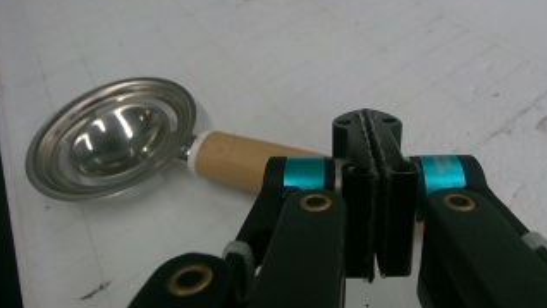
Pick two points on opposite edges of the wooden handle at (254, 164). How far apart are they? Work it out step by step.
True size ≈ 2.0 cm
Endpoints: (249, 189), (260, 141)
Size in the image = sqrt((260 - 249)^2 + (189 - 141)^2) = 49 px
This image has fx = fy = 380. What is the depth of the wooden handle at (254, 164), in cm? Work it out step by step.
Depth = focal length * true size / size in the image = 380 * 2.0 / 49 = 15.5 cm
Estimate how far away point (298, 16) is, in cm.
24.0
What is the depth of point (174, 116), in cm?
18.0
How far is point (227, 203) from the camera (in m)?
0.15
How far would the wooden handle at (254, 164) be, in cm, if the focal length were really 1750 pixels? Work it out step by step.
Depth = focal length * true size / size in the image = 1750 * 2.0 / 49 = 71.4 cm
